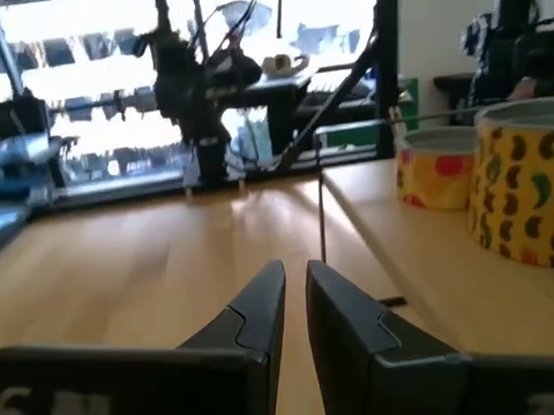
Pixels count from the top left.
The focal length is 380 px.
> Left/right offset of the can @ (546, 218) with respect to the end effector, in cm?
10.5 centimeters right, approximately.
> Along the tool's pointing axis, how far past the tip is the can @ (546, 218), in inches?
1.7 inches forward.
